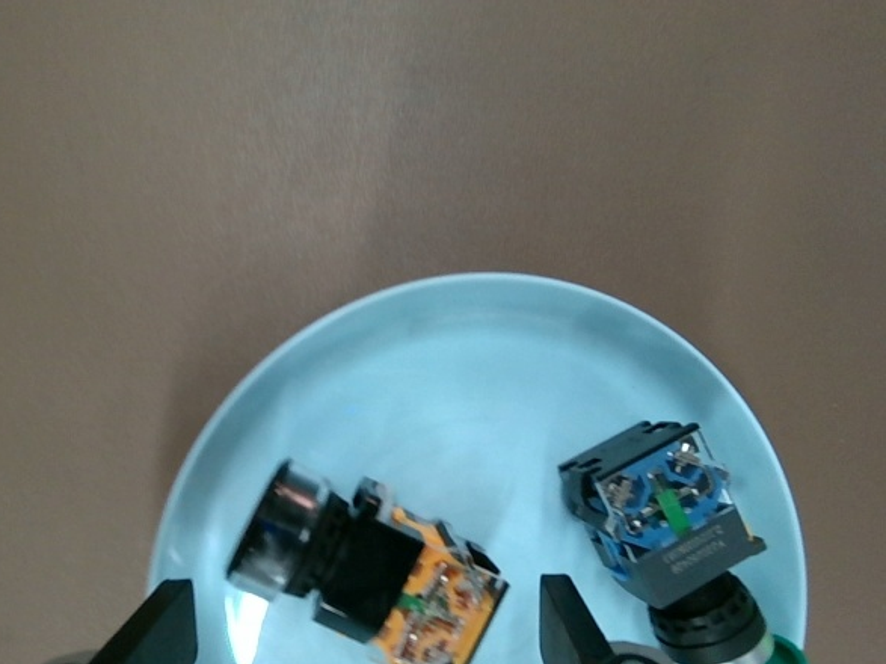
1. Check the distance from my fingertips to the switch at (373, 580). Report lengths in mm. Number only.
15
